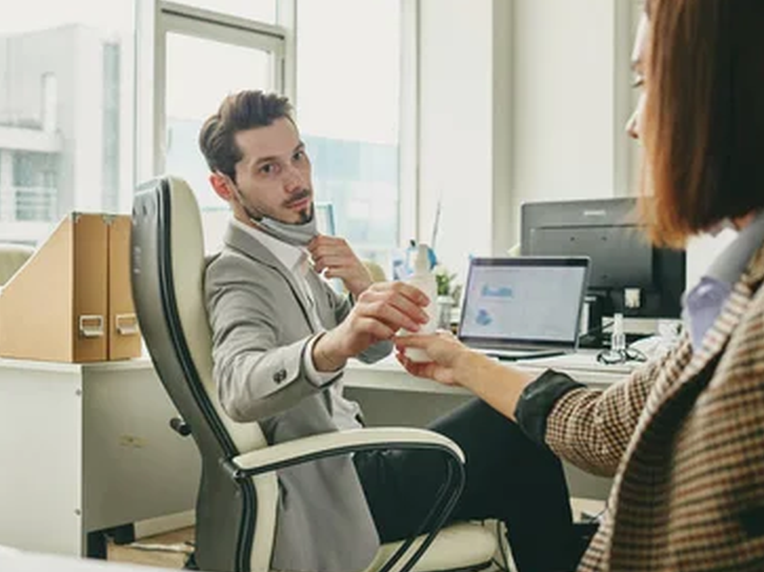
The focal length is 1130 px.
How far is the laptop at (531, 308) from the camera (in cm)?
304.5
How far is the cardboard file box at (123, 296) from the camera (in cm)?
270.1
